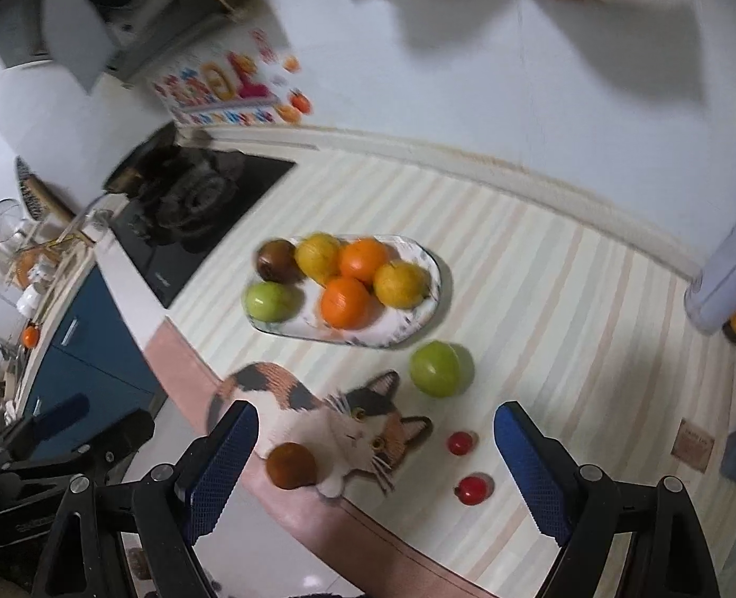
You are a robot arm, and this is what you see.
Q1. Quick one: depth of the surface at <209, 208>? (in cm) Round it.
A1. The surface at <209, 208> sits about 60 cm away.

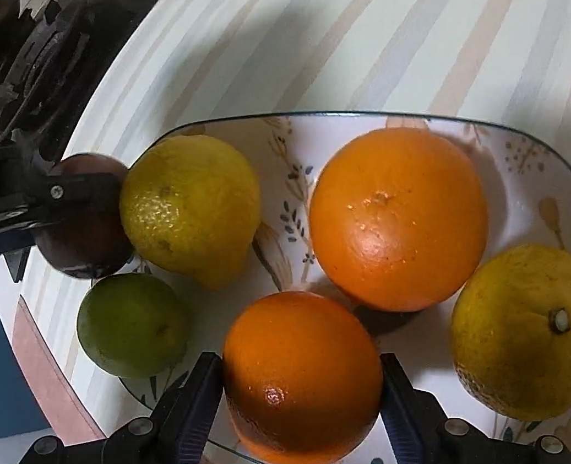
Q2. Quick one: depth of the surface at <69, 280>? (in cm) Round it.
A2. The surface at <69, 280> sits about 25 cm away.

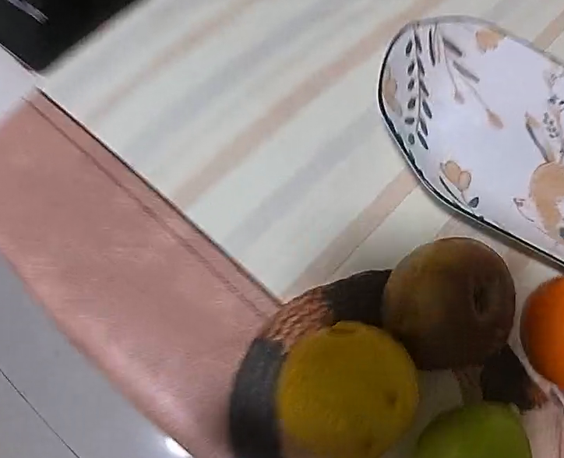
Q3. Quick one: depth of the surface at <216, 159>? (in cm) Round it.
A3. The surface at <216, 159> sits about 27 cm away.

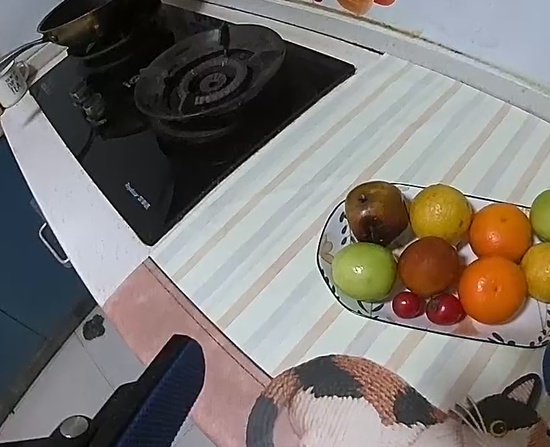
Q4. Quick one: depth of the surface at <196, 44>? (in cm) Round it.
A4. The surface at <196, 44> sits about 68 cm away.

